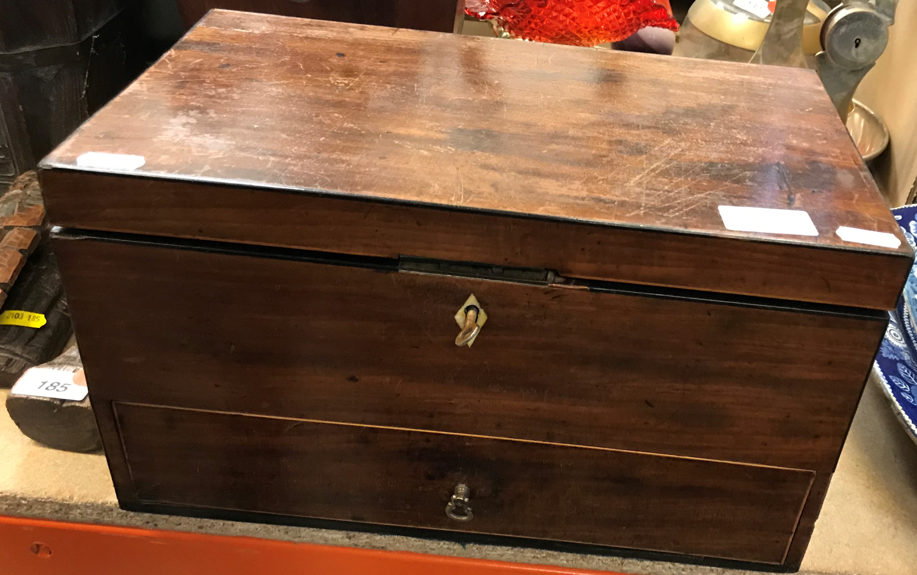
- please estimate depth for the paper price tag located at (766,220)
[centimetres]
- 42.6 cm
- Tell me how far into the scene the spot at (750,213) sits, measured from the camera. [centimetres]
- 43.0 cm
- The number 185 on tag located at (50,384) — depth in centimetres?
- 51.9 cm
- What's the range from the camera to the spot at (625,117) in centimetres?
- 49.2 cm
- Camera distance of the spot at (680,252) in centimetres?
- 42.2 cm
